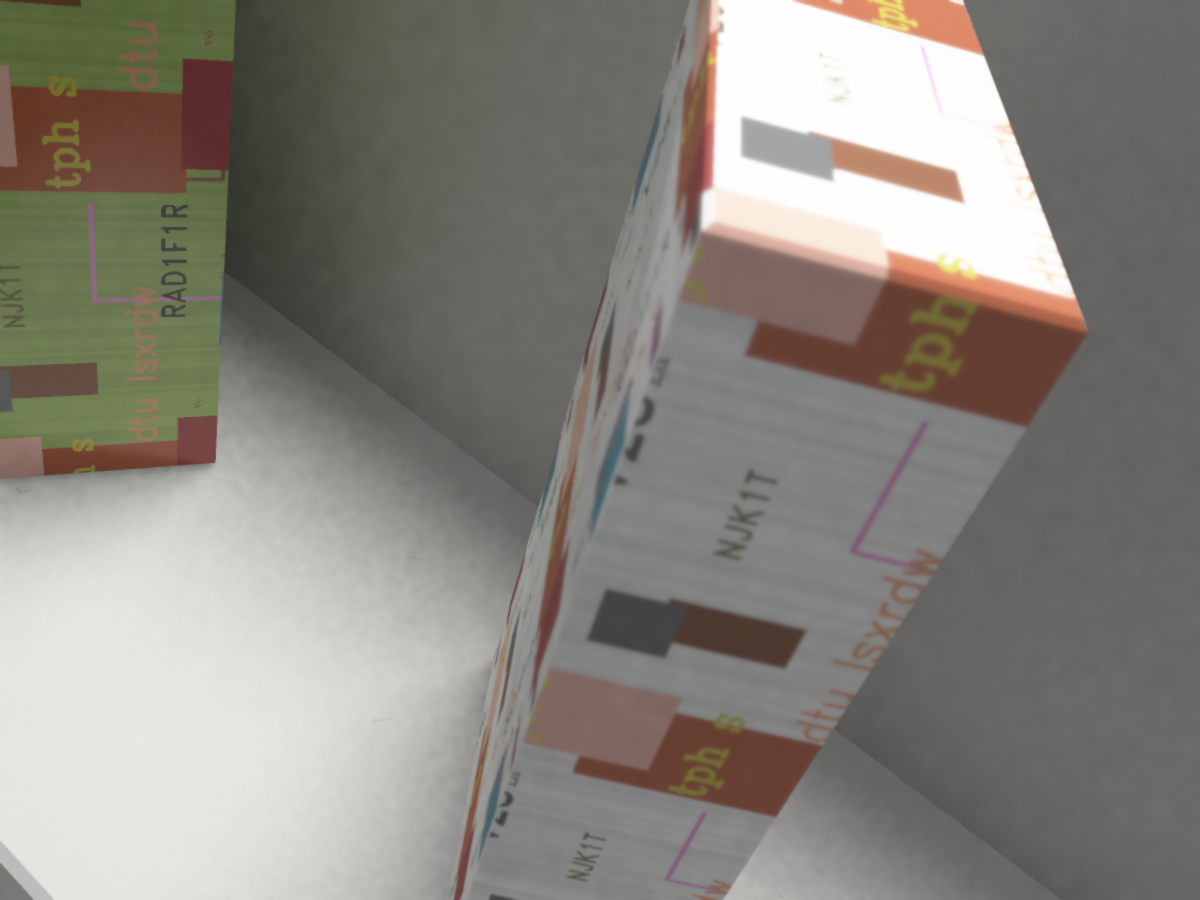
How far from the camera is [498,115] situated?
274 millimetres

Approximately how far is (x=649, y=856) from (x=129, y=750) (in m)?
0.126

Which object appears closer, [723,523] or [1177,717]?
[723,523]

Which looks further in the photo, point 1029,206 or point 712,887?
point 712,887

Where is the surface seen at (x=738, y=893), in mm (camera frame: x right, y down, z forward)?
(29, 94, 256)

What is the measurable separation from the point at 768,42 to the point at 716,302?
1.78 inches

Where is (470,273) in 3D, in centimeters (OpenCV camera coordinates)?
(-3.3, -4.4, 30.2)

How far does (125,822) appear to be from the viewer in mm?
235

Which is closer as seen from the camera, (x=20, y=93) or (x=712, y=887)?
(x=712, y=887)

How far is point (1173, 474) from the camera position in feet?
0.707

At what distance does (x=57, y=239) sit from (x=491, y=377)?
109mm

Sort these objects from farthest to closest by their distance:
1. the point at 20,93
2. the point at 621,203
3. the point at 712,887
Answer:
the point at 621,203, the point at 20,93, the point at 712,887

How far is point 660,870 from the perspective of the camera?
0.579 ft

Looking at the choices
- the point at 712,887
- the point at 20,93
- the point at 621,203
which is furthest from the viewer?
the point at 621,203

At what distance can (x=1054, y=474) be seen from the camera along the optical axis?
0.753 feet

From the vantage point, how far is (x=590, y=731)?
15.6 centimetres

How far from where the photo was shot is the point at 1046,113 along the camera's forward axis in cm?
20.2

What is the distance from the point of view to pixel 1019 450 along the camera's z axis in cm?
23.2

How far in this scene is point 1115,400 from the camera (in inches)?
8.51

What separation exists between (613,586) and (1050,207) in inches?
4.69

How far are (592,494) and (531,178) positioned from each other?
5.82 inches

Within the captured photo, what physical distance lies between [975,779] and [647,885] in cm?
12.3

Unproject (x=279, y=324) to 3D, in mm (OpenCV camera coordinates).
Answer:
(-95, -37, 355)
